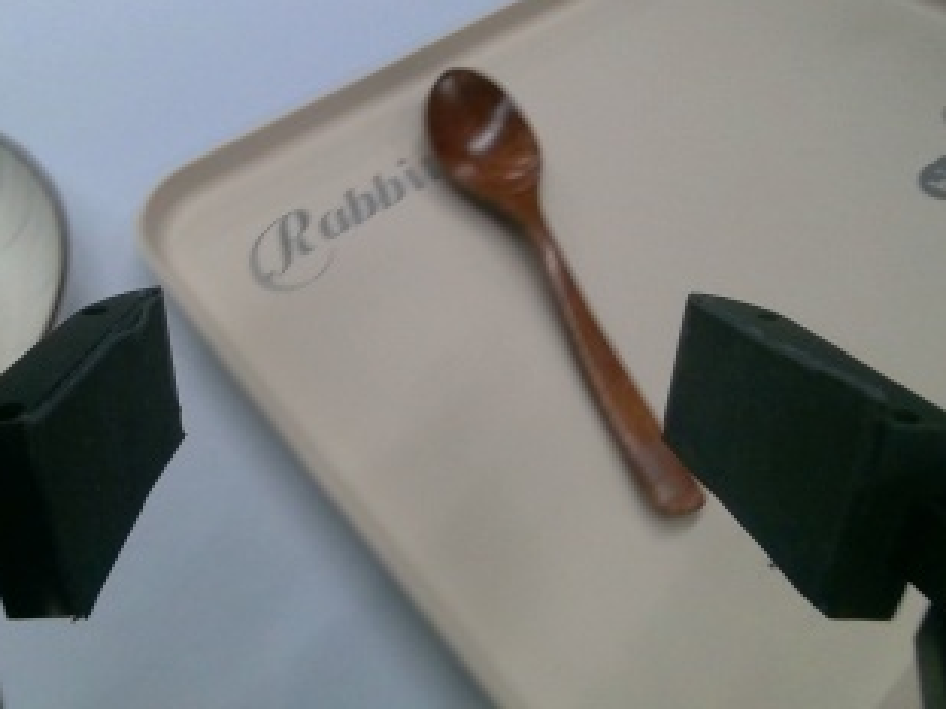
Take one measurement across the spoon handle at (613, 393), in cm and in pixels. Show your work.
True size ≈ 8.3 cm
Endpoints: (549, 285), (685, 514)
Apparent size = sqrt((685 - 549)^2 + (514 - 285)^2) = 266 px
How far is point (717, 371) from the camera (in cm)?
9.4
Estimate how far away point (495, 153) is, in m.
0.247
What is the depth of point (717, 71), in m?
0.291
